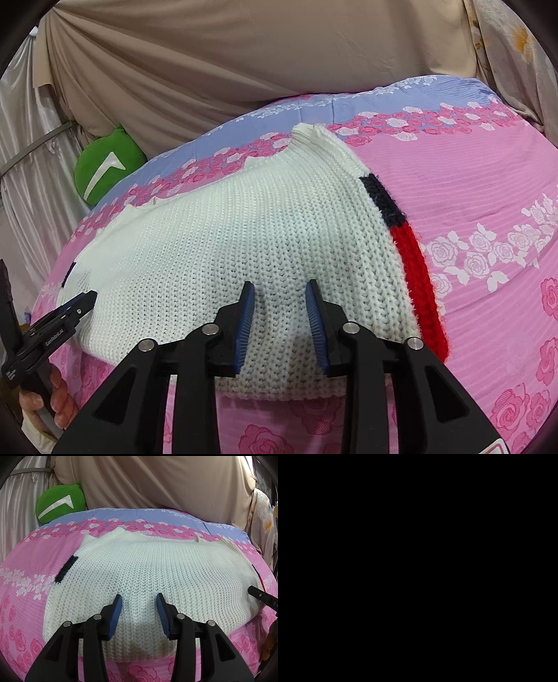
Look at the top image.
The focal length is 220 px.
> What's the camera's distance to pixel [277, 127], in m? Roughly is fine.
0.36 m.
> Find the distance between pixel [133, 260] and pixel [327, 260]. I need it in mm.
Straight line: 181 mm.
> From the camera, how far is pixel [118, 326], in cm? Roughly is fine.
That's 13 cm.
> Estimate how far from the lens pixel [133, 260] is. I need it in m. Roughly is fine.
It's 0.18 m away.
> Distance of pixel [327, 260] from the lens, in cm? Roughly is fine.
Depth: 11 cm.
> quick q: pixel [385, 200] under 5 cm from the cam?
No
